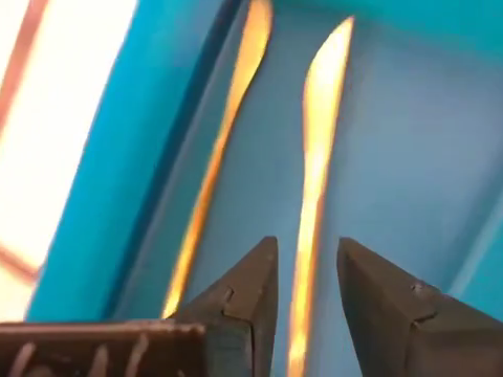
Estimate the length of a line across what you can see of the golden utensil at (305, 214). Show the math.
Physical size: about 16.4 cm
Edges: (289, 336), (331, 34)
Apparent size = sqrt((331 - 289)^2 + (336 - 34)^2) = 305 px
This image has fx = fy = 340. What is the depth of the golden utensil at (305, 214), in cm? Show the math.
Depth = focal length * physical size / apparent size = 340 * 16.4 / 305 = 18.3 cm
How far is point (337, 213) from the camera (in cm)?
18.0
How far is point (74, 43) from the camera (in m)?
0.212
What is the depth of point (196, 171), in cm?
19.5
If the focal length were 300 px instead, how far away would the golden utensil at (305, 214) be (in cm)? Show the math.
Depth = focal length * physical size / apparent size = 300 * 16.4 / 305 = 16.1 cm
